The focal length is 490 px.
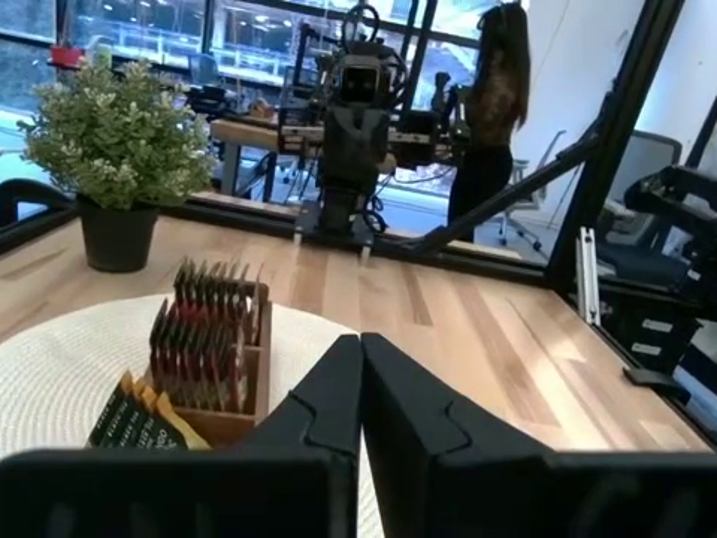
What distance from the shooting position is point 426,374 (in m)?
0.083

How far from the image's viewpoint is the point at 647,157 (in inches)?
90.43

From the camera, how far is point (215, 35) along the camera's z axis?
10.785 feet

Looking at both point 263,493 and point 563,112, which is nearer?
point 263,493

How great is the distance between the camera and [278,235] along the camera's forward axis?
738mm

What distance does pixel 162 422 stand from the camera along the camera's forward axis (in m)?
0.248

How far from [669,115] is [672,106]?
0.049 m

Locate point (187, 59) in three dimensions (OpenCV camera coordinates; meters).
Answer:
(-1.222, -1.494, 3.352)

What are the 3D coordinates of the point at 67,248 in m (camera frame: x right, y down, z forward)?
(-0.333, -0.023, 0.526)

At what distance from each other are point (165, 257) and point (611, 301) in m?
0.660

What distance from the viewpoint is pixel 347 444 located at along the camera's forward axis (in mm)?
61

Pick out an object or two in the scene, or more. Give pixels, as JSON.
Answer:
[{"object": "person", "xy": [501, 91]}]

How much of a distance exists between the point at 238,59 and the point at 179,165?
319.9 cm

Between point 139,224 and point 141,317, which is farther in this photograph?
point 139,224

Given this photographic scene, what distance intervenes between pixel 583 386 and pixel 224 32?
3472 mm

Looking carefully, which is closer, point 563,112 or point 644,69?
point 644,69

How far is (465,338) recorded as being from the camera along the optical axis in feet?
1.831

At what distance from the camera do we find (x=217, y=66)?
3347 millimetres
